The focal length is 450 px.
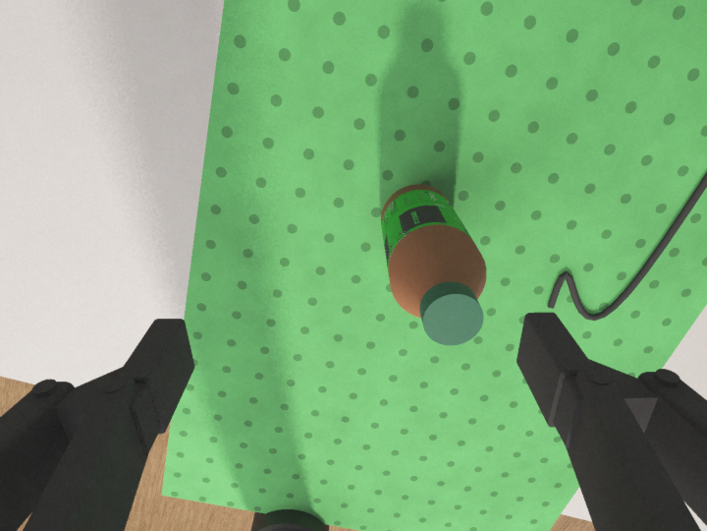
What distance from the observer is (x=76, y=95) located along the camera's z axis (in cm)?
32.0

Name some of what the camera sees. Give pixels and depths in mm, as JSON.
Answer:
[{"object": "bottle", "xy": [433, 264], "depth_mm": 242}]

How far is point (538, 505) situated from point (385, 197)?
0.40 m

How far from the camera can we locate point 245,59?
12.16 inches

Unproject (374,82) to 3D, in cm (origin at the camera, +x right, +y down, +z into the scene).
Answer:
(1.5, -12.7, 31.5)

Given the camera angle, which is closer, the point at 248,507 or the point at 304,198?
the point at 304,198

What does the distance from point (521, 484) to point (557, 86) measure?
1.310 feet

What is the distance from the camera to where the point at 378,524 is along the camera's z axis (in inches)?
20.28

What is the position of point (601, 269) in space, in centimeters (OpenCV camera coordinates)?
(20.6, 0.4, 37.7)

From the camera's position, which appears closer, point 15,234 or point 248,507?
point 15,234

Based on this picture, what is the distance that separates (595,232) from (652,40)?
0.14m

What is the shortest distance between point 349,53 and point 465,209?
143 millimetres

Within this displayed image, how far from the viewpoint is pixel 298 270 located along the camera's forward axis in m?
0.38

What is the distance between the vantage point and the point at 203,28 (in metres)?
0.30

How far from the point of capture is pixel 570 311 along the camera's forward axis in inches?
15.50

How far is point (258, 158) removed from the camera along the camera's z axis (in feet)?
1.11

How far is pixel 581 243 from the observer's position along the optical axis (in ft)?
1.20

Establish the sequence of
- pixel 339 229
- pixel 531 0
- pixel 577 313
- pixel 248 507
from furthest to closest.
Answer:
pixel 248 507, pixel 577 313, pixel 339 229, pixel 531 0
